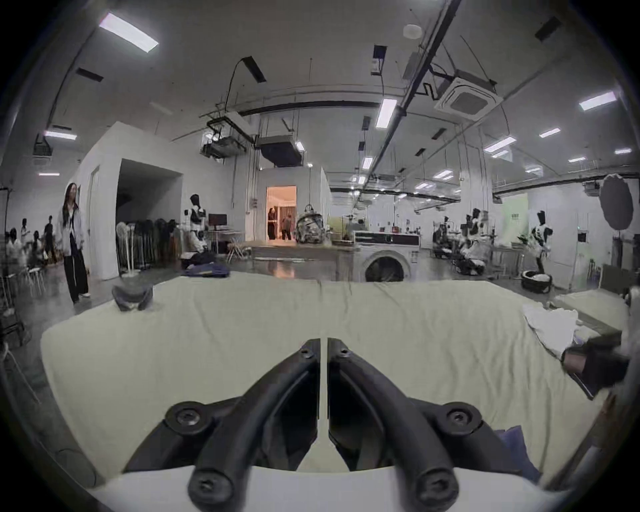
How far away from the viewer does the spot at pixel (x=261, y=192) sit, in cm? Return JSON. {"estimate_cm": 649.9}
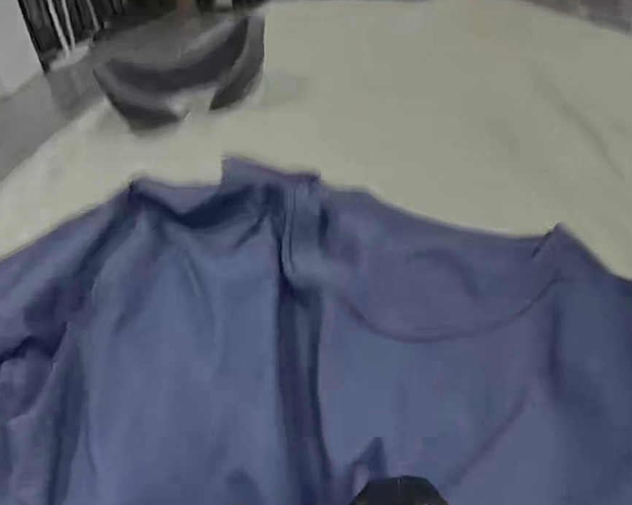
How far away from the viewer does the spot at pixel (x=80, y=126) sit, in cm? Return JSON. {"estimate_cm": 43.3}
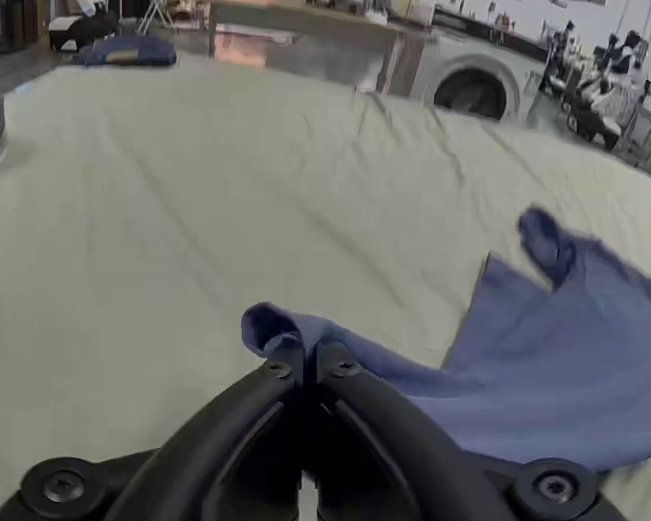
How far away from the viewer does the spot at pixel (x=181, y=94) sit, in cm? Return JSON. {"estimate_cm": 57.5}
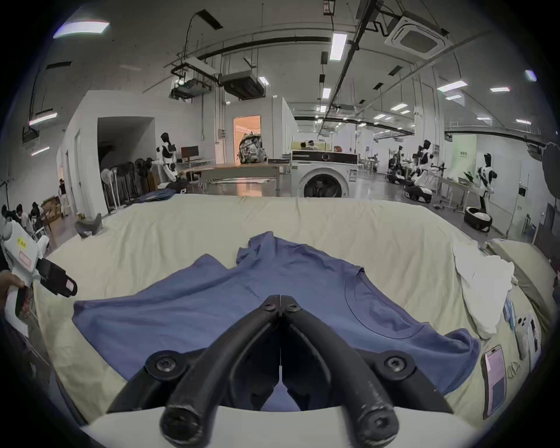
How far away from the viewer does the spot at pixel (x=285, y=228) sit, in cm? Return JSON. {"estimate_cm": 55.2}
